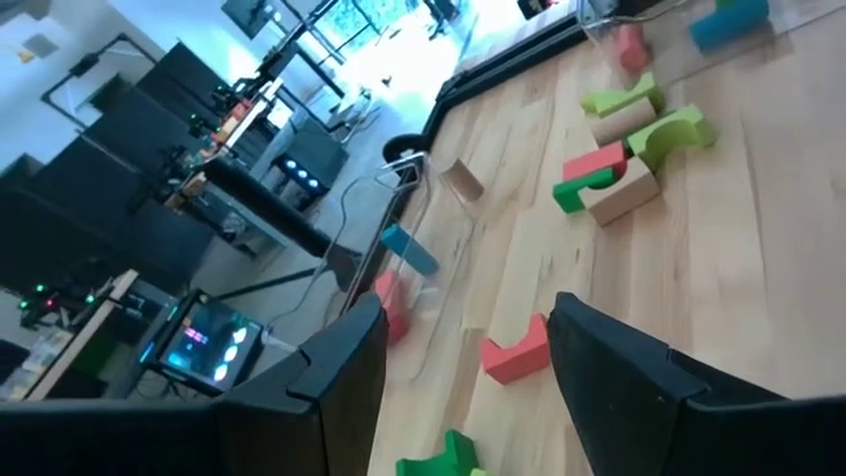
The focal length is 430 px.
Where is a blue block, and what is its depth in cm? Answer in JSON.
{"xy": [398, 239], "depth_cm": 50.0}
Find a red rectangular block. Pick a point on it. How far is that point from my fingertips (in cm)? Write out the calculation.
Where the fingertips would meet: at (467, 316), depth ≈ 11.0 cm
Red rectangular block: at (606, 158), depth ≈ 40.8 cm
Ahead = object depth − fingertip depth = 40.8 − 11.0 = 29.8 cm
Right of the fingertips ≈ 16.1 cm
Down from the fingertips ≈ -9.9 cm
Distance = √(ahead² + right² + down²) = √(29.8² + 16.1² + (-9.9)²) = 35.3 cm
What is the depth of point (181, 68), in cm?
383.4
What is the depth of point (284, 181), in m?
3.56
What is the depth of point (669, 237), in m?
0.35
